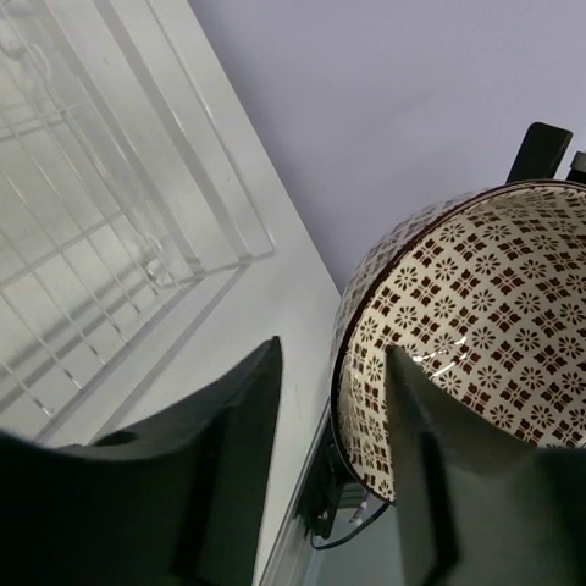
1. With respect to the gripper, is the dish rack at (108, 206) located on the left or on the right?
left
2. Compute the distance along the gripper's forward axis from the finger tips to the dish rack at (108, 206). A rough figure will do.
Estimated 25cm.
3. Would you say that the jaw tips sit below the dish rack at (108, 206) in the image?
Yes.
